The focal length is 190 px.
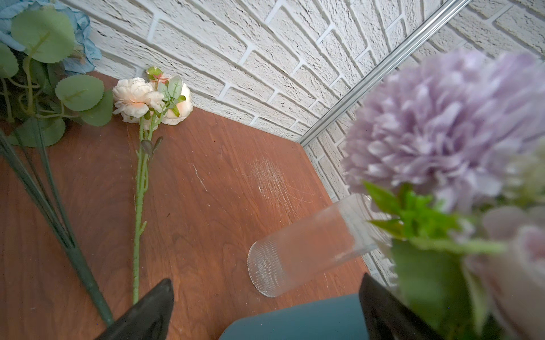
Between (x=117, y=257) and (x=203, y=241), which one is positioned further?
(x=203, y=241)

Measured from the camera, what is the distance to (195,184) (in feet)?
1.061

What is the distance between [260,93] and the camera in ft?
1.732

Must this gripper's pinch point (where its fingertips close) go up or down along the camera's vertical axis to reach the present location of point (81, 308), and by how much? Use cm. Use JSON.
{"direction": "down", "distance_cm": 5.8}

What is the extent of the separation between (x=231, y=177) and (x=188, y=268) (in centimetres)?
18.4

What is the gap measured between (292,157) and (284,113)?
5.57 inches

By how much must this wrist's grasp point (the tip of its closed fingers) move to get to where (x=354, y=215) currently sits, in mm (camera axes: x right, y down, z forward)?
(102, -9, 126)

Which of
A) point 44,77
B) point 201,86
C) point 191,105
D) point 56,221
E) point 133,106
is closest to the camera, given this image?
point 56,221

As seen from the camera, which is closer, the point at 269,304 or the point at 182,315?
the point at 182,315

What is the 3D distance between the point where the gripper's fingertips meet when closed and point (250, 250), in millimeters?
239

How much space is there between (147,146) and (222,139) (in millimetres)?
189

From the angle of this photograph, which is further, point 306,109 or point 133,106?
point 306,109

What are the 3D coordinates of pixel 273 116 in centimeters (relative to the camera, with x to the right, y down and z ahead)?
(1.9, -18.7, 62.6)

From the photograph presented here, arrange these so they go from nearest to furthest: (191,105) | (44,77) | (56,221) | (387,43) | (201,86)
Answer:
(56,221), (44,77), (191,105), (201,86), (387,43)

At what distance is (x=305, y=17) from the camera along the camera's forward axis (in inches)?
16.13

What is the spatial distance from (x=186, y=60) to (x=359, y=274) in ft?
2.133

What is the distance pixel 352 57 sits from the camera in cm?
55.7

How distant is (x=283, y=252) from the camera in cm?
27.9

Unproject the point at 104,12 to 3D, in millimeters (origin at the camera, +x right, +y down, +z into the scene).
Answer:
(-241, -227, 281)

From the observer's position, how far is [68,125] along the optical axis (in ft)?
0.783

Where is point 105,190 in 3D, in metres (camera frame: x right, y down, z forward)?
(-0.195, 0.014, 0.228)

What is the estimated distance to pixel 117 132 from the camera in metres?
0.277

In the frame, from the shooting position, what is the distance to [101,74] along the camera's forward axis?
30.8 cm

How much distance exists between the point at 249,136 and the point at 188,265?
14.11 inches

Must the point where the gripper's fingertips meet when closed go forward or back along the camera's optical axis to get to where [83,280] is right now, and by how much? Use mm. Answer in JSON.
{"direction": "forward", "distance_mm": 73}

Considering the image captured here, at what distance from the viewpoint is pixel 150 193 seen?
26.3cm

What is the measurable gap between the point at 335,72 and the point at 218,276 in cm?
59.9
